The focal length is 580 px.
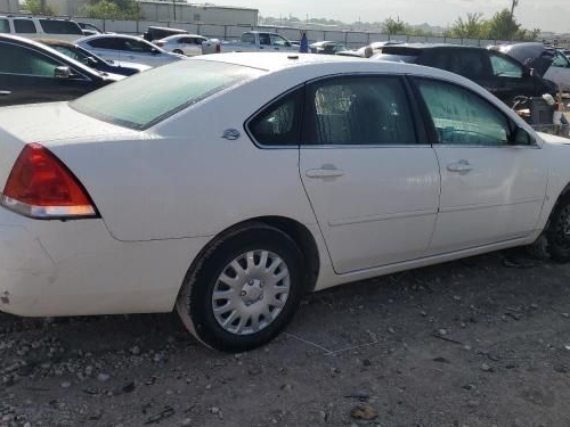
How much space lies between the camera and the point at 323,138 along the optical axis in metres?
3.34

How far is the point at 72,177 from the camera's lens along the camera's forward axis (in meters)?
2.62

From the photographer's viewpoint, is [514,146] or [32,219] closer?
[32,219]

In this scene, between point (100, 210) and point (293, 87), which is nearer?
point (100, 210)

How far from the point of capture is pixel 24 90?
703 centimetres

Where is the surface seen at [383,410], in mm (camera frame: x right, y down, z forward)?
(490, 979, 2894)

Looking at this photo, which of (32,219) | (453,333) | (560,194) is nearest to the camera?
(32,219)

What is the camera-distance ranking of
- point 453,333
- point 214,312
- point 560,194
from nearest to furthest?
point 214,312
point 453,333
point 560,194

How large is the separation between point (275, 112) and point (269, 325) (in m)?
1.21

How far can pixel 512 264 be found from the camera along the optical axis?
488 centimetres

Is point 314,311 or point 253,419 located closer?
point 253,419

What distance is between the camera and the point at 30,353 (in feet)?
10.3

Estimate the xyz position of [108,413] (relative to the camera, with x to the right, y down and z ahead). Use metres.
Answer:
(-0.82, 0.93, 2.74)

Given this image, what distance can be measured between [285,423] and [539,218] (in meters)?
2.85

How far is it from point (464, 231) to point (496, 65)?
8.15 m

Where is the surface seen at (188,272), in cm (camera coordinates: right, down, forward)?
(-49, 30, 298)

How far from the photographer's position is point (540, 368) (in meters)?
3.36

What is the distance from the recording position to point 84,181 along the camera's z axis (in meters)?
2.63

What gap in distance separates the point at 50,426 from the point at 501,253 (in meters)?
3.91

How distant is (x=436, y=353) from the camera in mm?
3441

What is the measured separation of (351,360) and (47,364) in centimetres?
163

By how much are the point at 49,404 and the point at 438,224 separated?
2.53 meters

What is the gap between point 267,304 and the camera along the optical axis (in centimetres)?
329
